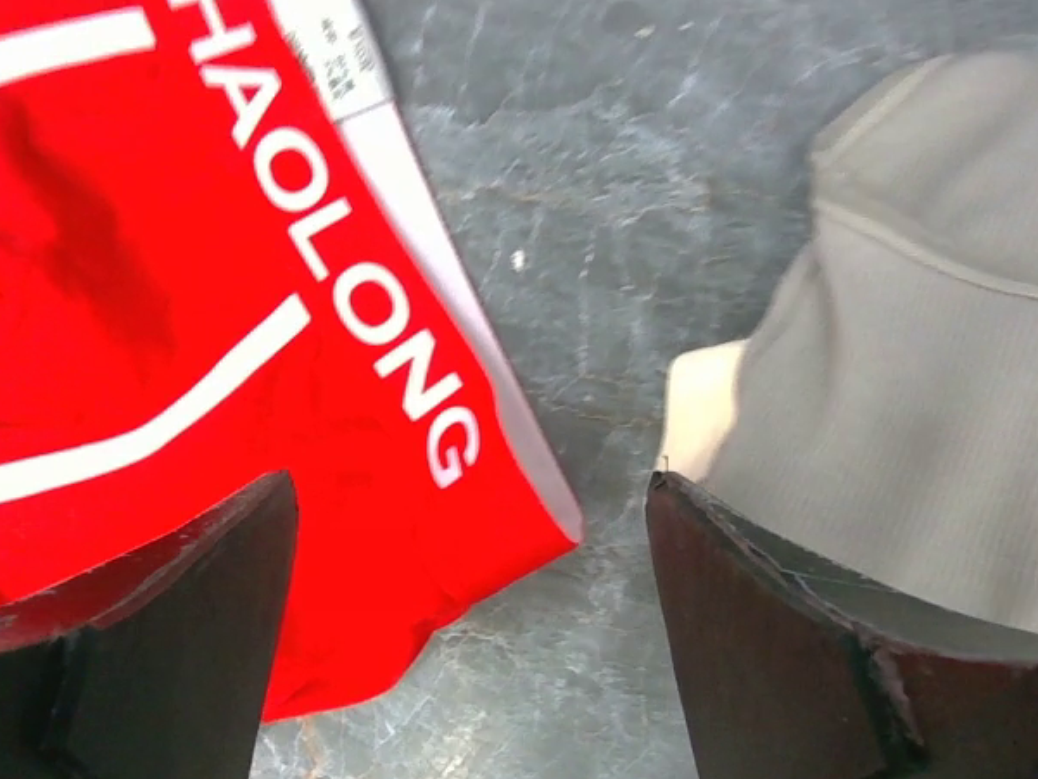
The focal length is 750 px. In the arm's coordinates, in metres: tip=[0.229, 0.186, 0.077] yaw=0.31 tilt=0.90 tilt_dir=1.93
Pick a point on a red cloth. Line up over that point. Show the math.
Red cloth: at (16, 280)
Going straight down, the gripper lands at: (486, 465)
Error right in the image ≈ -0.131 m
Error up in the image ≈ 0.051 m
Image right, in the arm's axes = (cos(yaw), sin(yaw)) = (cos(0.31), sin(0.31)) = (0.952, 0.305)
Image up, in the arm's axes = (-sin(yaw), cos(yaw)) = (-0.305, 0.952)
Move = error right × image right + error up × image up = -0.131 × (0.952, 0.305) + 0.051 × (-0.305, 0.952) = (-0.140, 0.009) m
Target = tip + move = (0.229, 0.186) + (-0.140, 0.009) = (0.089, 0.195) m
Length of the move = √((-0.140)² + 0.009²) = 0.140 m
Already lined up (within 0.02 m)? 0.140 ≥ 0.02, so no
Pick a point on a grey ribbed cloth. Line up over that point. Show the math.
Grey ribbed cloth: at (968, 448)
Going straight down, the gripper lands at: (486, 465)
Error right in the image ≈ 0.106 m
Error up in the image ≈ 0.007 m
Image right, in the arm's axes = (cos(yaw), sin(yaw)) = (cos(0.31), sin(0.31)) = (0.952, 0.305)
Image up, in the arm's axes = (-sin(yaw), cos(yaw)) = (-0.305, 0.952)
Move = error right × image right + error up × image up = 0.106 × (0.952, 0.305) + 0.007 × (-0.305, 0.952) = (0.099, 0.039) m
Target = tip + move = (0.229, 0.186) + (0.099, 0.039) = (0.328, 0.225) m
Length of the move = √(0.099² + 0.039²) = 0.106 m
Already lined up (within 0.02 m)? 0.106 ≥ 0.02, so no
